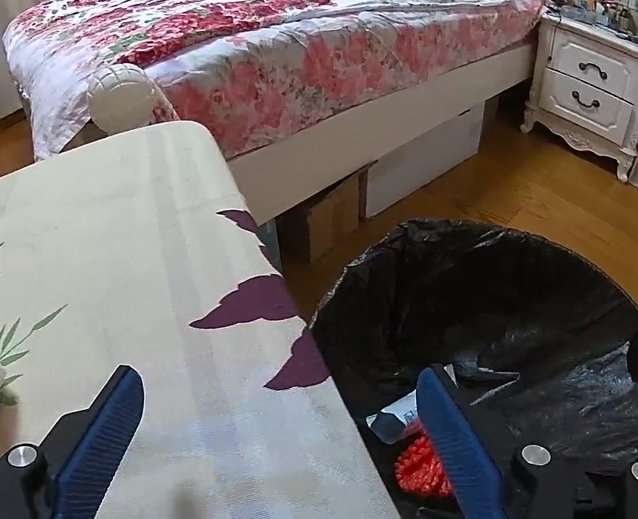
- depth of pixel <97, 446>: 7.8 centimetres
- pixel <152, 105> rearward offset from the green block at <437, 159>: green block not found
- cloth-covered counter pixel: <158, 260>
